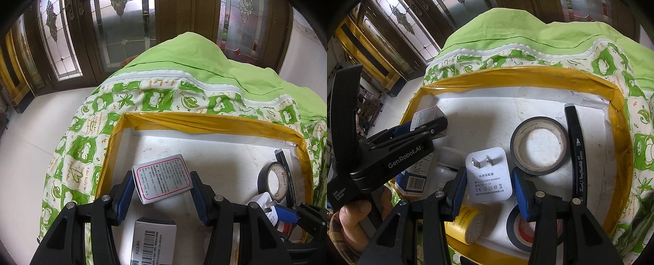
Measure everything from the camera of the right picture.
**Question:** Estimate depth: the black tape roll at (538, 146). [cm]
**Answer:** 12.6

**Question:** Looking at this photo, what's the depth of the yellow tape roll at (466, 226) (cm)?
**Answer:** 8.6

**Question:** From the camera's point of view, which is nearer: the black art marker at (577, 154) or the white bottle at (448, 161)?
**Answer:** black art marker

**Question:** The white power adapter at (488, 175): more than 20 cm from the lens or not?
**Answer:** no

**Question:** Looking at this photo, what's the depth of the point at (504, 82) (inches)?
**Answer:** 5.5

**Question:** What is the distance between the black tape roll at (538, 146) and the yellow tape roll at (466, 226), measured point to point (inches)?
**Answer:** 4.2

